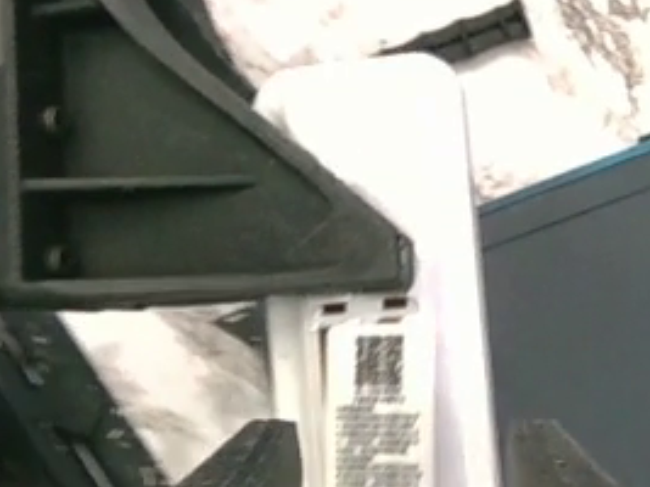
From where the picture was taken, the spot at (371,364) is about 0.202 metres away.
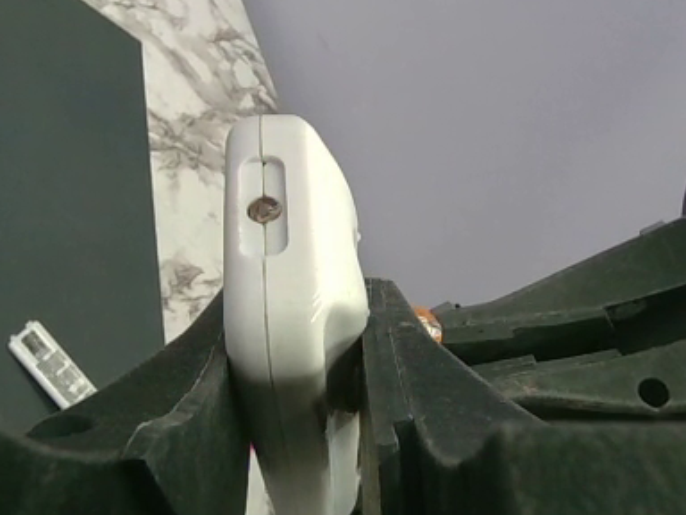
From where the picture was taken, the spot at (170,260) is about 0.574 metres away.
